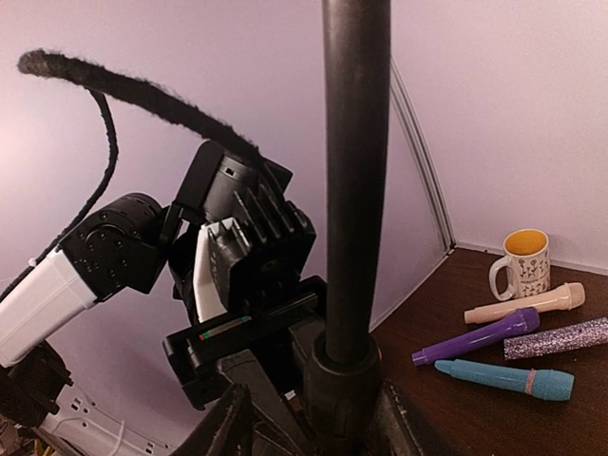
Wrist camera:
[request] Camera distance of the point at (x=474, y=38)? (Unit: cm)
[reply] 47.6 cm
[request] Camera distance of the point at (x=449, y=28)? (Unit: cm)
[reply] 50.4 cm
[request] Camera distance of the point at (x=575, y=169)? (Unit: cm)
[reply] 44.4 cm
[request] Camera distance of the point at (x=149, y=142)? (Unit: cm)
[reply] 47.0 cm
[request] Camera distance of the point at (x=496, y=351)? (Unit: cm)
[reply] 45.8 cm
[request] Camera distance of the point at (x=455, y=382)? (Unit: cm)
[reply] 44.8 cm
